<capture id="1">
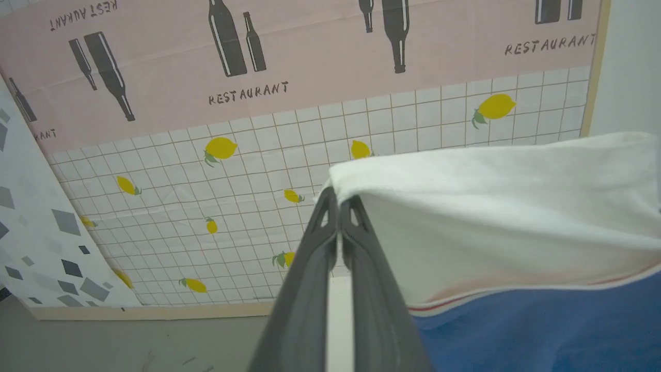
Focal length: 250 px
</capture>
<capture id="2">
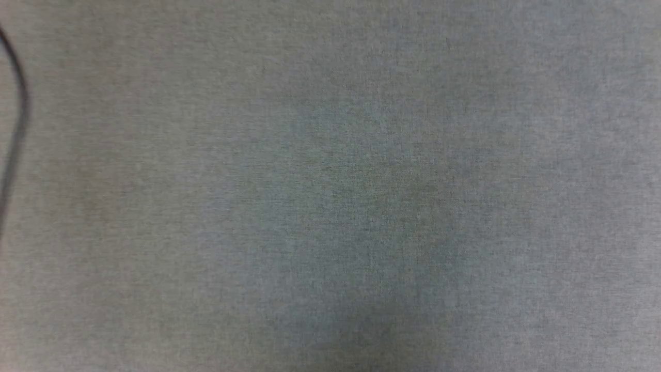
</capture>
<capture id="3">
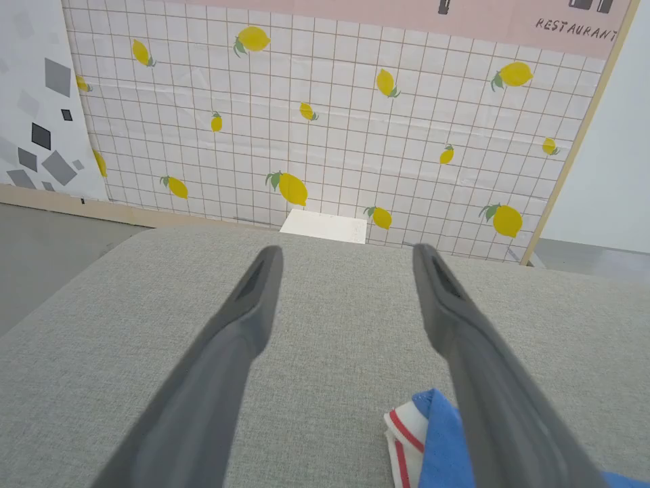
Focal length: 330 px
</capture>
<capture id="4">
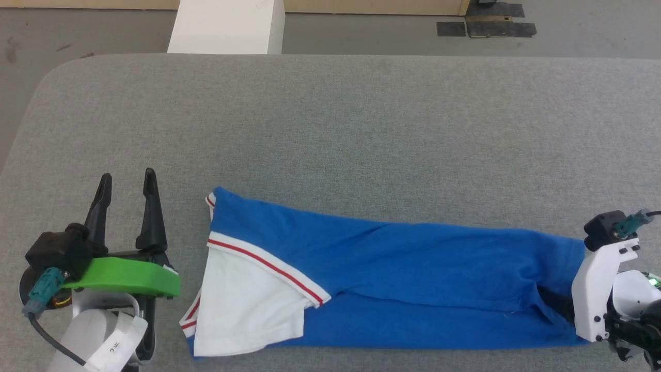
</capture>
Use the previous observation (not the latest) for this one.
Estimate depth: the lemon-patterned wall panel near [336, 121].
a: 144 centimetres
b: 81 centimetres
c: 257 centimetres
b
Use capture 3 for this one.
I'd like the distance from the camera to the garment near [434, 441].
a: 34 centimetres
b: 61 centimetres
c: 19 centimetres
c
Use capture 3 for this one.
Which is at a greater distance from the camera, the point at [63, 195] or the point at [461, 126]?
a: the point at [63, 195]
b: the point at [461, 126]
a
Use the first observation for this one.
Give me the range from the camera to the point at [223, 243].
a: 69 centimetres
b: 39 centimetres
a
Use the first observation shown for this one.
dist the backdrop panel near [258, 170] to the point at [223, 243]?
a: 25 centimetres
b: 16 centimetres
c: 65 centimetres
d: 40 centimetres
a
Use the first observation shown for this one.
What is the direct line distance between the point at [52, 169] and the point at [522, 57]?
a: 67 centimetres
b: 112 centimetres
b
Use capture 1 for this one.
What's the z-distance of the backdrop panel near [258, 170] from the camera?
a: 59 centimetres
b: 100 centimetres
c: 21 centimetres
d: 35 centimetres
a
